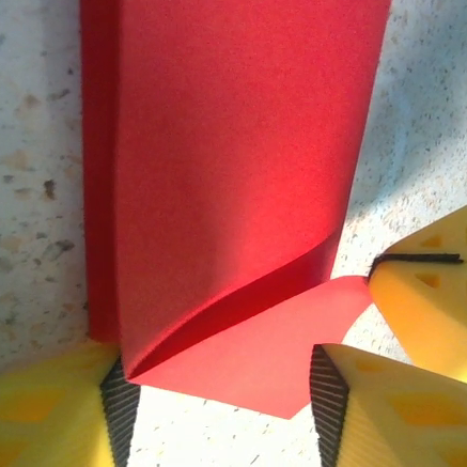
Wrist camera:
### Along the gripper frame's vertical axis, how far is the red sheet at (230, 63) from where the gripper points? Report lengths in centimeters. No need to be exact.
Shift 6 centimetres up.

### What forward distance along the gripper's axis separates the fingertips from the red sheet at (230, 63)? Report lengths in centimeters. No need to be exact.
Something like 2 centimetres.

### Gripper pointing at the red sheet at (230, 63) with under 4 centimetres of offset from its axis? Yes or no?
No

